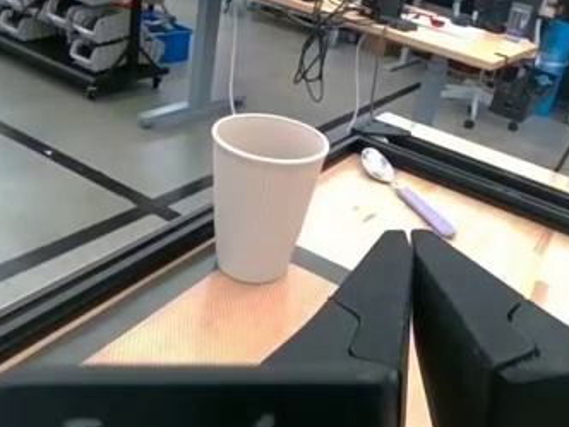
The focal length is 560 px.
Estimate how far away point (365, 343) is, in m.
0.063
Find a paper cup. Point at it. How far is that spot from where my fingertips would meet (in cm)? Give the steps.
Where the fingertips would meet: pixel (412, 260), depth ~ 11.0 cm
Paper cup: pixel (266, 198), depth ~ 37.8 cm
Ahead = object depth - fingertip depth = 37.8 - 11.0 = 26.8 cm
Right of the fingertips ~ -7.5 cm
Down from the fingertips ~ 0.5 cm
Distance = sqrt(ahead**2 + right**2 + down**2) = sqrt(26.8**2 + (-7.5)**2 + 0.5**2) = 27.8 cm
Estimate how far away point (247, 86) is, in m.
3.269
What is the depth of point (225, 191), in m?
0.386
